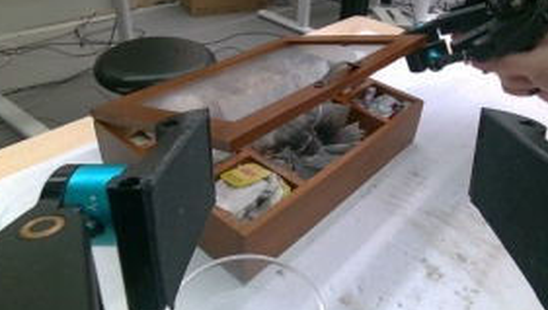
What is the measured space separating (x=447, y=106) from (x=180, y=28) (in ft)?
7.479

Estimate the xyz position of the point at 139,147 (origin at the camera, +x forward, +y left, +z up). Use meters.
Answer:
(0.349, 0.108, 0.007)

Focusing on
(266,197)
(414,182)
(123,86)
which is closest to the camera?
(266,197)

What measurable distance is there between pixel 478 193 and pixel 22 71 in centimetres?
228.2

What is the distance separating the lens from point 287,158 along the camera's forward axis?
1.190 ft

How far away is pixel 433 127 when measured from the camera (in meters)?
0.486

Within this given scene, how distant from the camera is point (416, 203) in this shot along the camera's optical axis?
38.0cm

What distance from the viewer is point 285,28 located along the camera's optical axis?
2647mm

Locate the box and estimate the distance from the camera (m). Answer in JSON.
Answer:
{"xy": [313, 192], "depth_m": 0.325}

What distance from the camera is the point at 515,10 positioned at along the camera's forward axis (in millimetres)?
353

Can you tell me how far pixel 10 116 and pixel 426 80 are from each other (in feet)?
5.017

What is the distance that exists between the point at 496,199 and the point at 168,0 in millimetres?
3026

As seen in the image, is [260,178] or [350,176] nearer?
[260,178]

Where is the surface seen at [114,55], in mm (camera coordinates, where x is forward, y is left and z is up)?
(1141, 423, 266)

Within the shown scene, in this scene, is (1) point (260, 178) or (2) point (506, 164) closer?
(2) point (506, 164)

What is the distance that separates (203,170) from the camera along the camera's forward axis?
10.2 centimetres

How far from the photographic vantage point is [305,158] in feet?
1.206

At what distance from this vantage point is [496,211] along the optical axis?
0.332ft
